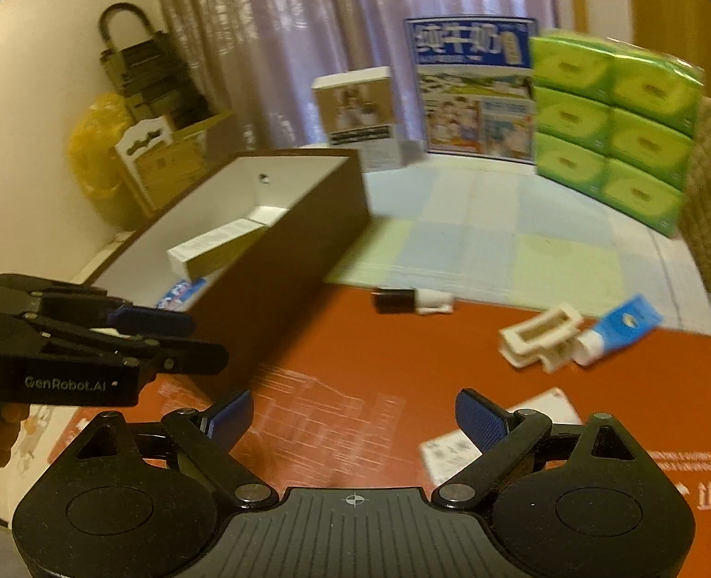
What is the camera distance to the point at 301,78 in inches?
57.74

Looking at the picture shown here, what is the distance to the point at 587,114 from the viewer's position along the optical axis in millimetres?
376

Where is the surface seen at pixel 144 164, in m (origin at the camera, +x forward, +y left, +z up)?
(1.168, 0.856, 0.522)

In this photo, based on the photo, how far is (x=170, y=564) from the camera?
0.109 ft

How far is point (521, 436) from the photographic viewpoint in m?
0.074

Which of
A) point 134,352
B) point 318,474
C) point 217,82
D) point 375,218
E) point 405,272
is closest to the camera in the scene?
point 134,352

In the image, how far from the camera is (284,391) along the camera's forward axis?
1.095 ft

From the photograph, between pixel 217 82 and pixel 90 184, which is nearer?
pixel 90 184

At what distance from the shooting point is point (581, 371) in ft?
0.900

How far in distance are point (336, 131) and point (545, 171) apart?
0.371 meters

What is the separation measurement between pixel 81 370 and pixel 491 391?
0.989ft

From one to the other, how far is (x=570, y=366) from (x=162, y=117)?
178.4 centimetres

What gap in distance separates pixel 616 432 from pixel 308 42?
174.2cm

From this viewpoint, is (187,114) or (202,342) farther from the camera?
(187,114)

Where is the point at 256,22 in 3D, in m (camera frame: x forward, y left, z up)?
(1.268, 0.472, 1.300)

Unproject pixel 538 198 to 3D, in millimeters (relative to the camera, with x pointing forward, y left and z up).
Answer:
(481, -286, 145)

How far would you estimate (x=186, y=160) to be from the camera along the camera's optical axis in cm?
111.4

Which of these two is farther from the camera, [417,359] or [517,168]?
[517,168]

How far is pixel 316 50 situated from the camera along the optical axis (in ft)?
4.391

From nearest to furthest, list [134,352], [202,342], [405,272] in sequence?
[134,352]
[202,342]
[405,272]

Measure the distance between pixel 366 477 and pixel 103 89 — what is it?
1958 mm

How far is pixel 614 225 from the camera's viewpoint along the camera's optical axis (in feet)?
1.319

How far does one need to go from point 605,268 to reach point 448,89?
1.326ft
